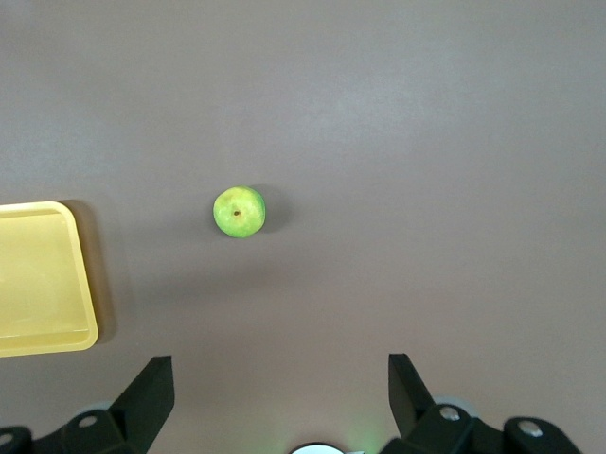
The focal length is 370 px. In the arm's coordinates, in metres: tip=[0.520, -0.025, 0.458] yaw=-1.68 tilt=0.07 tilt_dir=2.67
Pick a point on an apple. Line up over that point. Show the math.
Apple: pixel (239, 212)
Spot straight below the gripper: (303, 213)
Error right in the picture: about -0.095 m
Error up in the picture: about 0.013 m
Picture right, in the arm's axes = (cos(yaw), sin(yaw)) = (cos(-1.68), sin(-1.68)) = (-0.109, -0.994)
Picture up, in the arm's axes = (-sin(yaw), cos(yaw)) = (0.994, -0.109)
Move = error right * picture right + error up * picture up = -0.095 * (-0.109, -0.994) + 0.013 * (0.994, -0.109) = (0.023, 0.093) m
Target = tip + move = (0.520, -0.025) + (0.023, 0.093) = (0.543, 0.068) m
Length of the move = sqrt(0.023^2 + 0.093^2) = 0.096 m
Already lined up (within 0.02 m)? 0.096 >= 0.02, so no
